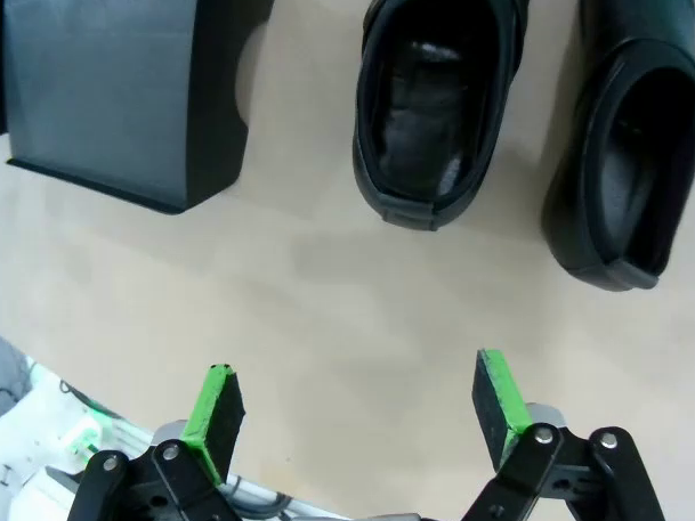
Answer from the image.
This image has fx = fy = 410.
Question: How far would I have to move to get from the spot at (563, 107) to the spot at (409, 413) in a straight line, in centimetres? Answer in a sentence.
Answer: Taking depth into account, the spot at (563, 107) and the spot at (409, 413) are 25.1 cm apart.

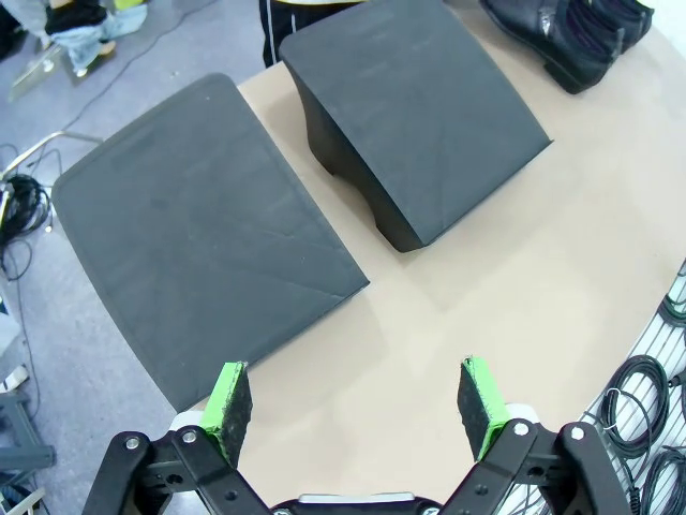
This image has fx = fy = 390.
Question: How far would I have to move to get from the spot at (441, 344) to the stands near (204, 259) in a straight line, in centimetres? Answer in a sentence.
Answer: Taking depth into account, the spot at (441, 344) and the stands near (204, 259) are 25.1 cm apart.

